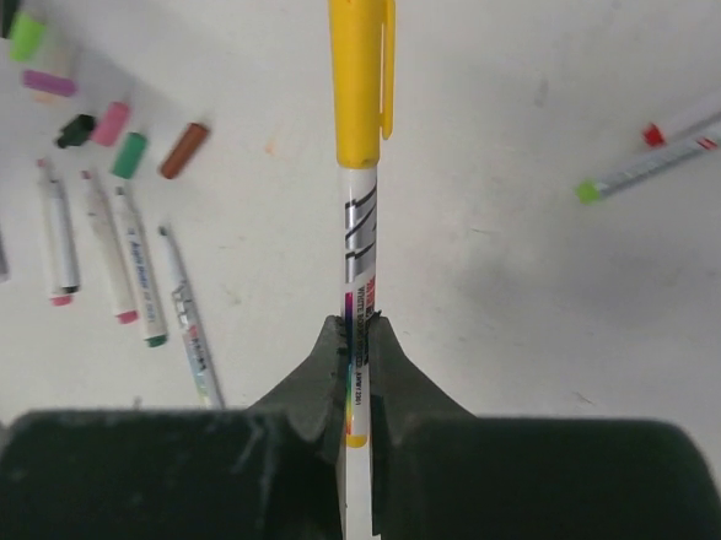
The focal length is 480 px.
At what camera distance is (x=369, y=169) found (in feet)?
0.39

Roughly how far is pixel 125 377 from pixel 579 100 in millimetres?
339

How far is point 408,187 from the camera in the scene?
9.69 inches

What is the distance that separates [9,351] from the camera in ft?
1.33

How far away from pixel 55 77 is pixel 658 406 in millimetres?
414

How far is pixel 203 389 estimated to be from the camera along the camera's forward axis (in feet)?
1.01

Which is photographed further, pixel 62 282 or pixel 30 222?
pixel 30 222

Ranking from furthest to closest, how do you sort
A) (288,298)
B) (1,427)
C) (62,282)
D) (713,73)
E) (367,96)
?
(1,427) > (62,282) > (288,298) > (713,73) > (367,96)

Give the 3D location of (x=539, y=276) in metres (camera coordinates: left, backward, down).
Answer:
(-0.084, -0.223, 0.003)

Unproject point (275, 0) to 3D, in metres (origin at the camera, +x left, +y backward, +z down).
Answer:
(0.048, -0.269, -0.152)

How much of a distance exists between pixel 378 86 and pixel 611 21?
152 millimetres

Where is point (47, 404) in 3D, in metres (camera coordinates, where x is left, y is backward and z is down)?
(0.257, -0.391, 0.110)

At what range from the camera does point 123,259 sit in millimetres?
338

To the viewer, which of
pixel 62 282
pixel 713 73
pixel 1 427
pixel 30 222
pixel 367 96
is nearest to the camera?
pixel 367 96

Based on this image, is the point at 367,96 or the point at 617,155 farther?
the point at 617,155

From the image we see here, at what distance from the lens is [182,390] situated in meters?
0.33

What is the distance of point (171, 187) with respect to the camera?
313 mm

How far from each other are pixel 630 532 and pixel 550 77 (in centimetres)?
22.2

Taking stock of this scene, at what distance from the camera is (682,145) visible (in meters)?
0.20

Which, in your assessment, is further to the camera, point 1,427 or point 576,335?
point 1,427

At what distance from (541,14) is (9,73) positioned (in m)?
0.39

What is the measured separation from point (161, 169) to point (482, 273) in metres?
0.21

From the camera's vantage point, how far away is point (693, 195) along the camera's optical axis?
195 mm
